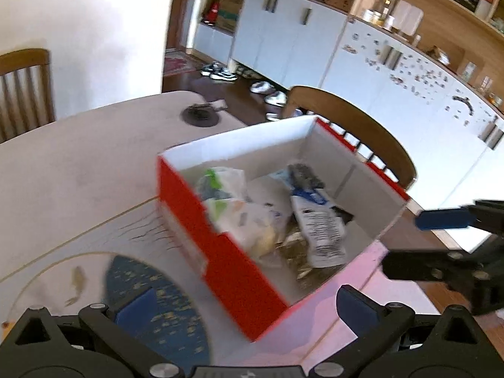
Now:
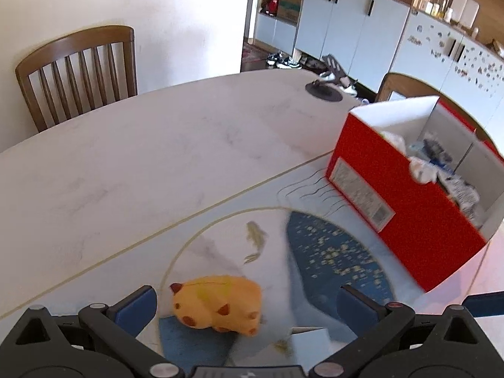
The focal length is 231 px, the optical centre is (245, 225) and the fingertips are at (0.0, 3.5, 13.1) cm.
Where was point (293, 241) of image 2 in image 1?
[110, 286]
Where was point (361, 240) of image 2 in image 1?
[181, 285]
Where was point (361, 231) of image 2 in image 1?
[185, 275]
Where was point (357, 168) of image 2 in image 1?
[175, 213]
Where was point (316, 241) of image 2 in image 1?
[132, 286]
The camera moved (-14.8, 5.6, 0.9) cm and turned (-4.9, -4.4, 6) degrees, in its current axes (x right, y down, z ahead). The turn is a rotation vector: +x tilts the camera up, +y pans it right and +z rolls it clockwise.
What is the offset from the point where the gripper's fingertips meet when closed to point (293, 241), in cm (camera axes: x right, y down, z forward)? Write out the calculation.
Match in image 1: (110, 286)
Lens distortion: too large to triangulate
Depth by eye ≈ 25.2 cm
Right of the camera = (x − centre x) × depth ÷ focal length = (293 − 245) × 25.2 ÷ 231 = 5.2 cm
Down from the camera = (y − centre y) × depth ÷ focal length = (241 − 225) × 25.2 ÷ 231 = 1.7 cm
From the fingertips = (right, down, depth) − fingertips = (5.2, 1.7, 25.2) − (0.0, 3.5, 13.1) = (5.2, -1.8, 12.1) cm
Between the fingers? no
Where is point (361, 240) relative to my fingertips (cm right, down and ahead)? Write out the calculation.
Match in image 1: (181, 285)
Lens distortion: too large to triangulate
Depth by eye ≈ 25.6 cm
Right of the camera ≈ 14.1 cm
Down from the camera ≈ 1.9 cm
From the fingertips = (right, down, depth) − fingertips = (14.1, 1.9, 25.6) − (0.0, 3.5, 13.1) = (14.1, -1.6, 12.5) cm
Between the fingers? no
